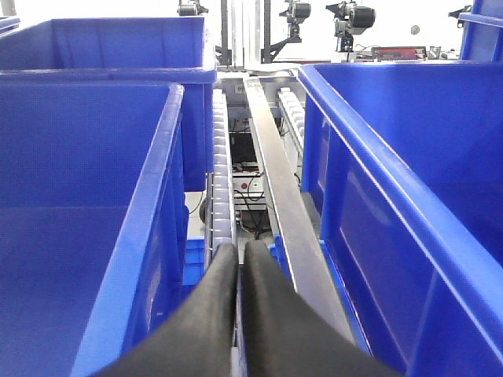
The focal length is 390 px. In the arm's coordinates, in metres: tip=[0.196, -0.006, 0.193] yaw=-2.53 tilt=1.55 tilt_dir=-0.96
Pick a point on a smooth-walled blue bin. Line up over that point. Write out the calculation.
Smooth-walled blue bin: at (402, 180)
Going straight down, the gripper lands at: (243, 353)
Gap right in the picture ≈ 0.092 m
Gap up in the picture ≈ 0.099 m
Picture right, in the arm's axes = (cos(yaw), sin(yaw)) = (cos(-2.53), sin(-2.53)) = (-0.819, -0.574)
Picture up, in the arm's axes = (-sin(yaw), cos(yaw)) = (0.574, -0.819)
Move = gap right × picture right + gap up × picture up = 0.092 × (-0.819, -0.574) + 0.099 × (0.574, -0.819) = (-0.019, -0.134) m
New position = tip + move = (0.196, -0.006) + (-0.019, -0.134) = (0.177, -0.140) m
Length of the move = √((-0.019)² + (-0.134)²) = 0.135 m
Lined up before the move (within 0.02 m)? 0.135 ≥ 0.02, so no
